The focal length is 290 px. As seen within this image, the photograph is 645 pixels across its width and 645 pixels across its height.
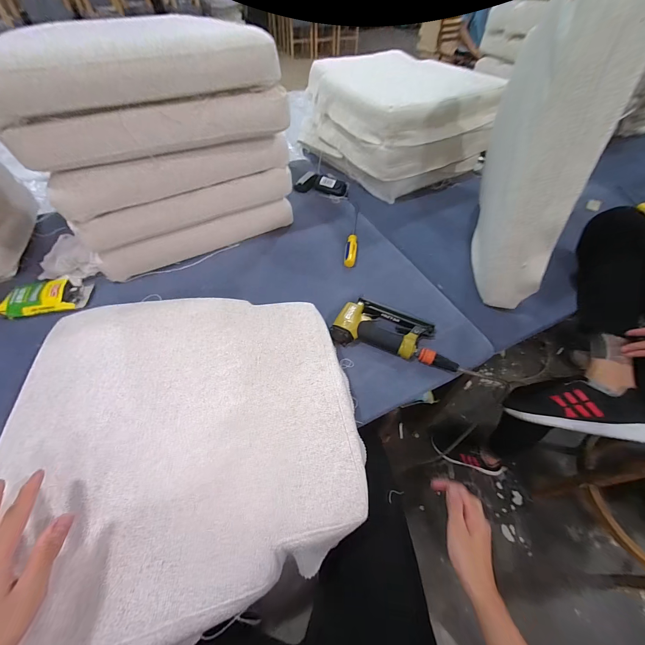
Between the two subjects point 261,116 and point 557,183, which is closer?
point 557,183

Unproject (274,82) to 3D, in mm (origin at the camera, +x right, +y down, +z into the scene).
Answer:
(-96, -479, 582)

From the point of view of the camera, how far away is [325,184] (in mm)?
967

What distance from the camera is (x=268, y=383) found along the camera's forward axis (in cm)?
47.5

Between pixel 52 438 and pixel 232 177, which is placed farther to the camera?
pixel 232 177

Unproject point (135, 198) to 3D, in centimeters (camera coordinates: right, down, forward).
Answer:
(-39.9, -26.3, 62.1)

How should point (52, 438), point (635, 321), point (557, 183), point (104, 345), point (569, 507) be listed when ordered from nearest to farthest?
point (52, 438), point (557, 183), point (104, 345), point (635, 321), point (569, 507)

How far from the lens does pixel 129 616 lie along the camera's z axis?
0.31 meters

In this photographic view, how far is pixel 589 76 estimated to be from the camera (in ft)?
1.25

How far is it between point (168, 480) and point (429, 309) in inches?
22.98

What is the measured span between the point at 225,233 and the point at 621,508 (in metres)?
1.72

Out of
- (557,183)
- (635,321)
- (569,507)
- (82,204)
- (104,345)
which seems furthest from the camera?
(569,507)

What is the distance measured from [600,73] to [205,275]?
2.579 feet

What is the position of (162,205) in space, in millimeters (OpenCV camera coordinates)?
(-361, -263, 657)

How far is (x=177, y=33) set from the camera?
1.567ft

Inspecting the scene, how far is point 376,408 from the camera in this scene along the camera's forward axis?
542mm

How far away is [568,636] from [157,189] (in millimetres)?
1693

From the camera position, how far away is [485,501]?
112.8 centimetres

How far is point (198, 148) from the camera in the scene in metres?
0.60

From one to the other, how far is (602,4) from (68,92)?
0.75 meters

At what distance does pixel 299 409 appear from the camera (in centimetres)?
45.1

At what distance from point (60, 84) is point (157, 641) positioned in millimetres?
765
